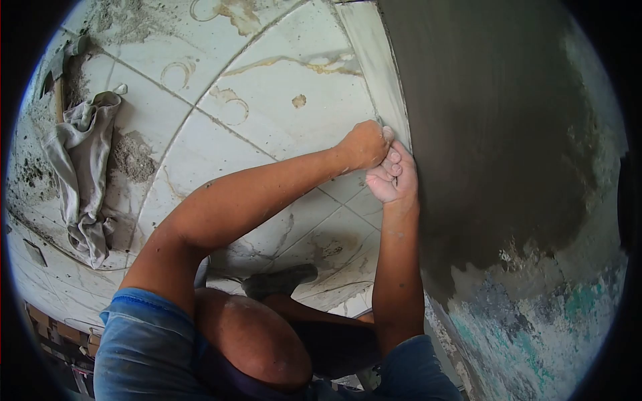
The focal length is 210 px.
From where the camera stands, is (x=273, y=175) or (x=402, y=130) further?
(x=402, y=130)

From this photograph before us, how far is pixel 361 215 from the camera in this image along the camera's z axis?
59.9 cm

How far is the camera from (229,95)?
22.1 cm

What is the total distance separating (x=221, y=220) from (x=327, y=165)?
0.14 m

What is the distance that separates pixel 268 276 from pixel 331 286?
534mm

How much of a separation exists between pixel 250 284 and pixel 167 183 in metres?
0.45

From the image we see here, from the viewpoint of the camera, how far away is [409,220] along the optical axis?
297 millimetres

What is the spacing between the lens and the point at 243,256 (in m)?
0.51

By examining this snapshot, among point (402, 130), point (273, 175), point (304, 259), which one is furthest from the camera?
point (304, 259)

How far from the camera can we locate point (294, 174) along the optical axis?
235 mm

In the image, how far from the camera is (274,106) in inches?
10.28

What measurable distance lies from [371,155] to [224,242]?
0.702ft

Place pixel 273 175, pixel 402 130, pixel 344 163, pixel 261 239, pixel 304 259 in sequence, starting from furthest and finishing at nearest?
1. pixel 304 259
2. pixel 261 239
3. pixel 402 130
4. pixel 344 163
5. pixel 273 175

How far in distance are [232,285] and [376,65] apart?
72.4cm

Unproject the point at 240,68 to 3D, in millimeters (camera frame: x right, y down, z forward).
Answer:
(-100, -169, 199)

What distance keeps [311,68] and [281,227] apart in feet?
1.16

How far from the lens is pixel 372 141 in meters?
0.26

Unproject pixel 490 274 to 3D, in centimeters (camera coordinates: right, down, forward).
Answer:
(26.4, 10.9, 22.4)

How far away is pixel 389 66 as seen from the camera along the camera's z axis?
0.629 ft

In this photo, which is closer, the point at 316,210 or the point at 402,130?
the point at 402,130

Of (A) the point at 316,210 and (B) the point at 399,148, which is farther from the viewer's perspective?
(A) the point at 316,210

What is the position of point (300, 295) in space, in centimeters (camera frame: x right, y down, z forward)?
(-10.5, 47.7, 100.2)

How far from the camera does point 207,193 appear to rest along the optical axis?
0.20 m
